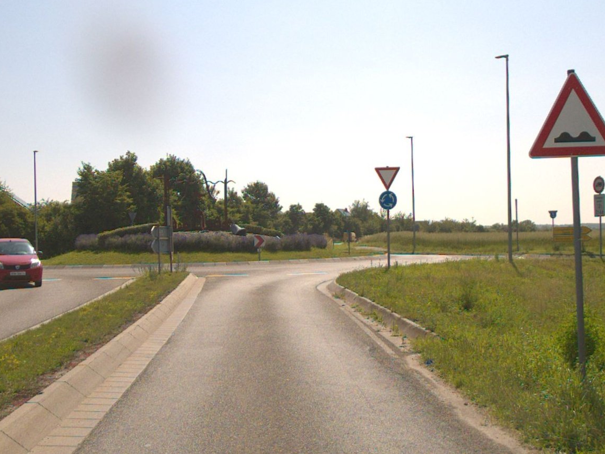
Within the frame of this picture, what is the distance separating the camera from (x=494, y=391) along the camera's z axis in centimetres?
705

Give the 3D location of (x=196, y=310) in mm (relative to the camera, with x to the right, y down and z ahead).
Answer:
(-2053, 1539, 16382)

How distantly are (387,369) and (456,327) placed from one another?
245 centimetres

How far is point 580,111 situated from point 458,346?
2.95 metres

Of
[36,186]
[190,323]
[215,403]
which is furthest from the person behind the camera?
[36,186]

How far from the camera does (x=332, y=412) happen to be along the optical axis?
6.38m

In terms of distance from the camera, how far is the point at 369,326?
12.7 meters

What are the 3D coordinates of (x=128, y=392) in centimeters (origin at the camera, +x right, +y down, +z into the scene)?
(-143, 129, 693)

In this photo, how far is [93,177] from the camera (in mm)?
75066

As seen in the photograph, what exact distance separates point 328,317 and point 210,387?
24.3 ft

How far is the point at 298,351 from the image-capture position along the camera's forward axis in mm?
9904

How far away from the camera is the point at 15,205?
73484 millimetres

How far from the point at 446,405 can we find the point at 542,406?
70 cm

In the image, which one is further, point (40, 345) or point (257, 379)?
point (40, 345)

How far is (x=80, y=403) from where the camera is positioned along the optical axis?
21.3 ft

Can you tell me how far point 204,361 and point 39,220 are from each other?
72936 millimetres

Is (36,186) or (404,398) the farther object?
(36,186)

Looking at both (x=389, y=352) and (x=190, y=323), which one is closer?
(x=389, y=352)

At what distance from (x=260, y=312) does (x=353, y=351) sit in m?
5.94

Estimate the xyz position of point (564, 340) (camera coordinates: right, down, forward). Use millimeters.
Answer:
(2659, 1102, 8708)

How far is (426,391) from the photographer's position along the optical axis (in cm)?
724

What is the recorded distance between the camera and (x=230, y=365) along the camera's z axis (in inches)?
339

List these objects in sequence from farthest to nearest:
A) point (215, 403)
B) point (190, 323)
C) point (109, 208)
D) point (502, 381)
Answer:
point (109, 208) → point (190, 323) → point (502, 381) → point (215, 403)
